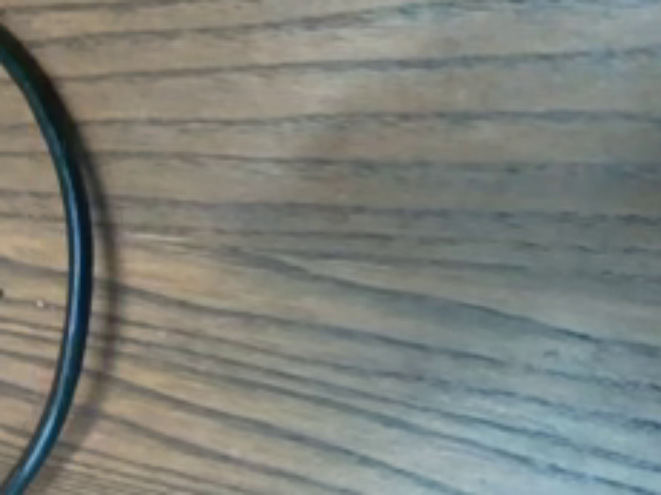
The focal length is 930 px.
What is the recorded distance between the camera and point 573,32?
0.14 metres

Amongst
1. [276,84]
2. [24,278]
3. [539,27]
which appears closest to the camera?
[539,27]

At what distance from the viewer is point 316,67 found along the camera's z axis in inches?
6.26

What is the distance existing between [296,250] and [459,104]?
42 millimetres

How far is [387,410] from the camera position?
0.577ft

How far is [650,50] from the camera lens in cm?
13.6

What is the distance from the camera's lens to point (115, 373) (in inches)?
7.89

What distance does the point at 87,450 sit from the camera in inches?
8.31

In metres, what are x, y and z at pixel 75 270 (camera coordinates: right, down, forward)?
(-0.051, 0.004, 0.187)

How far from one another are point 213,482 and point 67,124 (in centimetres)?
8.0

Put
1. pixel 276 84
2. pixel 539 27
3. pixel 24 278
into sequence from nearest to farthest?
pixel 539 27
pixel 276 84
pixel 24 278

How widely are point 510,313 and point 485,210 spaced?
1.8cm

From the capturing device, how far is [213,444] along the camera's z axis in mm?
196

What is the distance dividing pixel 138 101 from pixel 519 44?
0.243ft

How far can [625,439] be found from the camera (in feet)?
0.52

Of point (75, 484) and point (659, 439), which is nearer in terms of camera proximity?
point (659, 439)

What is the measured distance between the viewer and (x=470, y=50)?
0.15m

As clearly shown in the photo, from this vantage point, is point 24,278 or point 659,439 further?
point 24,278

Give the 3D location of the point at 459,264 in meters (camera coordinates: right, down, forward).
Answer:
(0.022, 0.003, 0.161)

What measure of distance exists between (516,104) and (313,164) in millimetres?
38

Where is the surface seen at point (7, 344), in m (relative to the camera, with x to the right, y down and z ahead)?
(-0.072, 0.021, 0.211)

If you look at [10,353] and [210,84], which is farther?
[10,353]

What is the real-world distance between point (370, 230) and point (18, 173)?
0.08 m
